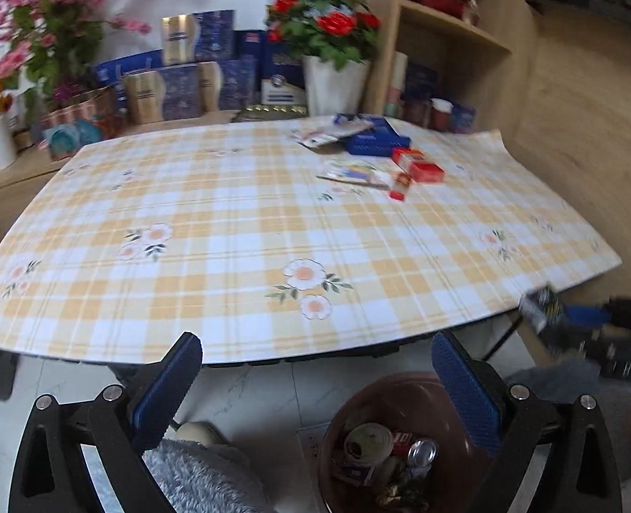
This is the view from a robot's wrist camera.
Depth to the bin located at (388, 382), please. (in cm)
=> Its depth is about 35.0 centimeters.
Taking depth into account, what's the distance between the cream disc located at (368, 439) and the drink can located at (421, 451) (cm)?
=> They're about 9.5 centimeters apart.
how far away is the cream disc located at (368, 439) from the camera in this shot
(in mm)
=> Around 411 millimeters.
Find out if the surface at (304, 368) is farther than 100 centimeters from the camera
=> no
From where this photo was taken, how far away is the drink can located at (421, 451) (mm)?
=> I'd say 369 millimeters.
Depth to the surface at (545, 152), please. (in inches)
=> Roughly 25.0 inches.
